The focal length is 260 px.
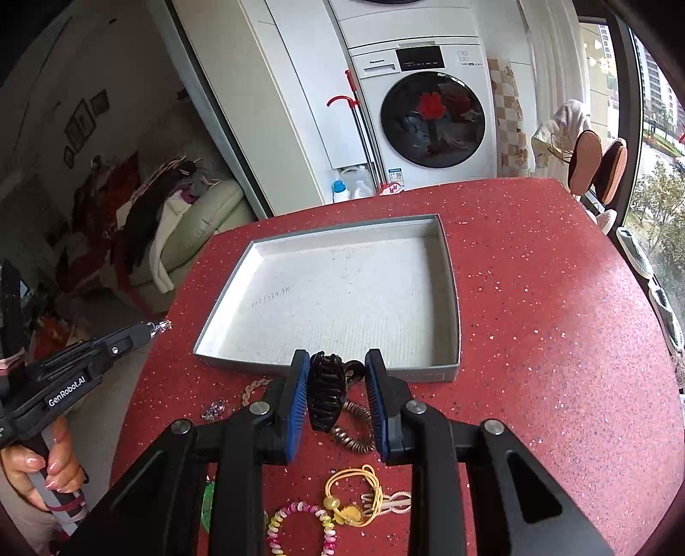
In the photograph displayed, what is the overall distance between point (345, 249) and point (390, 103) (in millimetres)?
985

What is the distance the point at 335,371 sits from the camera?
10.7 cm

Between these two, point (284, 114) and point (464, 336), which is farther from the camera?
point (284, 114)

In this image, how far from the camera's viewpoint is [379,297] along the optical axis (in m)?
0.297

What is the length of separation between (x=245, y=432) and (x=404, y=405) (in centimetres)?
4.9

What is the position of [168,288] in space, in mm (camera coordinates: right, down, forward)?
(-768, -15, 1044)

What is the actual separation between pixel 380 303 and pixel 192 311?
1.047ft

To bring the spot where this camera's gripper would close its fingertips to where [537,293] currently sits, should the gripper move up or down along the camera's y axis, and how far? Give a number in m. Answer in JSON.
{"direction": "up", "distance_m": 0.035}

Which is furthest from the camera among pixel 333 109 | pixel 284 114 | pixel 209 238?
pixel 333 109

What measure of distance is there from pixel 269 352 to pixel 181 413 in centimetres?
15.1

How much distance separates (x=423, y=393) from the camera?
0.698 feet

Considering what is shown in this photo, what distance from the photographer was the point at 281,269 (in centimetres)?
38.8

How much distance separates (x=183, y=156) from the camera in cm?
105.1

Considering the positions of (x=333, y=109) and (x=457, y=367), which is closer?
(x=457, y=367)

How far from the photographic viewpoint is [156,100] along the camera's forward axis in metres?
1.332

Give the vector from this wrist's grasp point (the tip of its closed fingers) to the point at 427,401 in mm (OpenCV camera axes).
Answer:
(80, 60, 77)

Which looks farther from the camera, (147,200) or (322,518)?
(147,200)

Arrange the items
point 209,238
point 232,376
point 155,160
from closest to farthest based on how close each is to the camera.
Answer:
point 232,376 < point 209,238 < point 155,160

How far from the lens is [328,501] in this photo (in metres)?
0.161

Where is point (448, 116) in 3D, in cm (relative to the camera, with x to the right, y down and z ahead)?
(51.0, -79.3, 91.0)

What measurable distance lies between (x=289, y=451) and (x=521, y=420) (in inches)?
8.16

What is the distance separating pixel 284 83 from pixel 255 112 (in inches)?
6.52

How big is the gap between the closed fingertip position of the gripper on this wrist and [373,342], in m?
0.137

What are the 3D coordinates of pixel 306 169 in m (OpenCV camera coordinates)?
(-0.117, -0.504, 0.998)

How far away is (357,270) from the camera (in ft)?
1.102

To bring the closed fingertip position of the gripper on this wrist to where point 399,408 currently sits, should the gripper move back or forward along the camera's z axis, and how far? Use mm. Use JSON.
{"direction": "back", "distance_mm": 54}

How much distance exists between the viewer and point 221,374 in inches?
11.60
